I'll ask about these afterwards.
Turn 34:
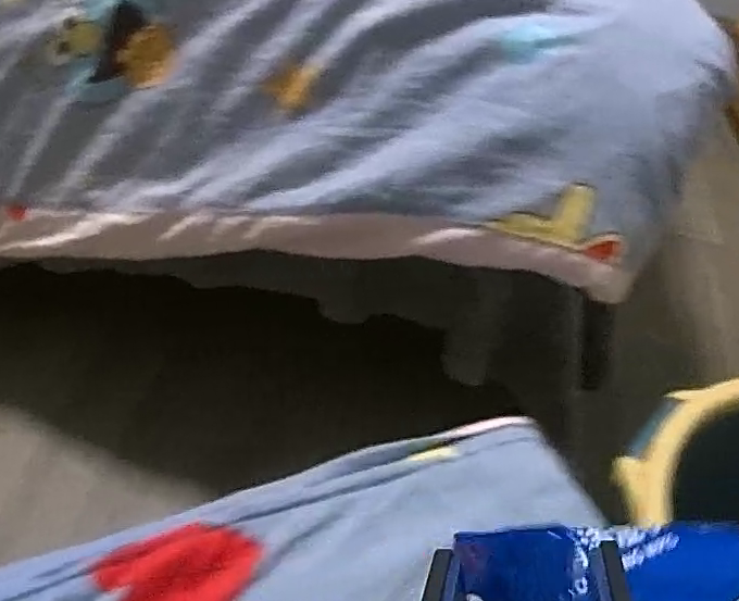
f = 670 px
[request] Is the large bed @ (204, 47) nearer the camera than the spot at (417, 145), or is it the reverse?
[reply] spot at (417, 145)
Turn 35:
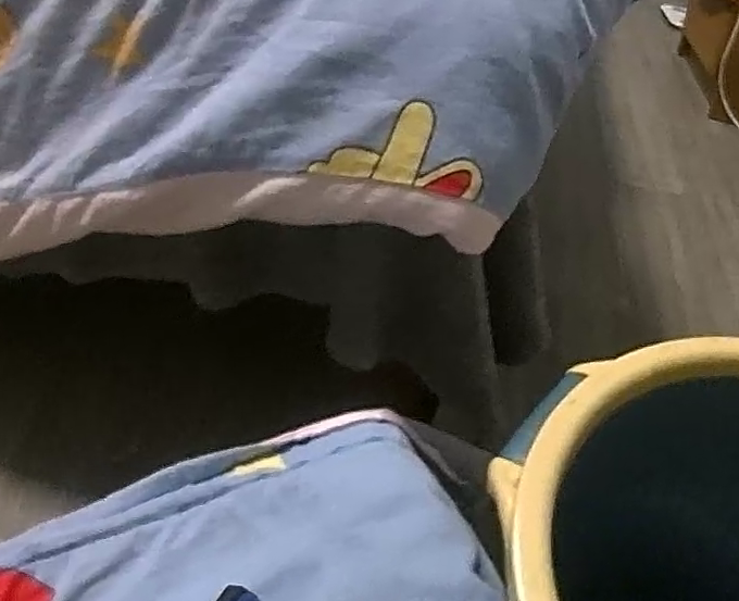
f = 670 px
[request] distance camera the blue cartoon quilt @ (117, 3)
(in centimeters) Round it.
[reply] 40
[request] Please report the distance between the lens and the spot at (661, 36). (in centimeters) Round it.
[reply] 167
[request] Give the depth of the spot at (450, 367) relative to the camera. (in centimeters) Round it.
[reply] 51
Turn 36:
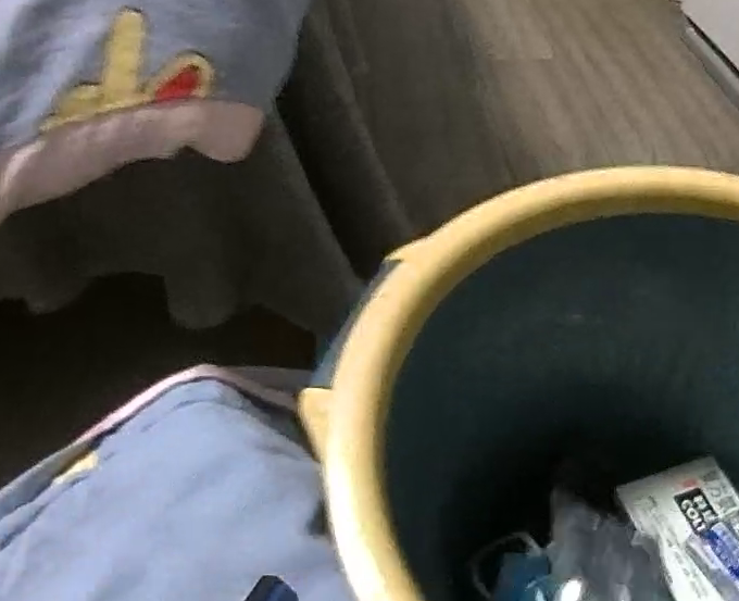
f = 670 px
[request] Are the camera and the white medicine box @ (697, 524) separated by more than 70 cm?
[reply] no
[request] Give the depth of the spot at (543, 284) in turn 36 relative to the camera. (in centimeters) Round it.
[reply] 28
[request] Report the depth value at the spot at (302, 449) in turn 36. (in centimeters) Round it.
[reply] 26
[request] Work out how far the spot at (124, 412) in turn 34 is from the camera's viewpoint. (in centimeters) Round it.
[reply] 72
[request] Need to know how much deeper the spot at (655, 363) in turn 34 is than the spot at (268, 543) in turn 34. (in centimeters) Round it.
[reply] 46
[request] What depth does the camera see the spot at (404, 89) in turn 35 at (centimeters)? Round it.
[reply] 29
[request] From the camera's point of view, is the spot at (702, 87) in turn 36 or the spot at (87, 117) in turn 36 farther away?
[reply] spot at (702, 87) in turn 36
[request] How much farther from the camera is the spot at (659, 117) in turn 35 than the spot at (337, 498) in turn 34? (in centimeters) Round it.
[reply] 85
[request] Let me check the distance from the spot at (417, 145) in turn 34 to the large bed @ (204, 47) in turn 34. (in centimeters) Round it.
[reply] 22
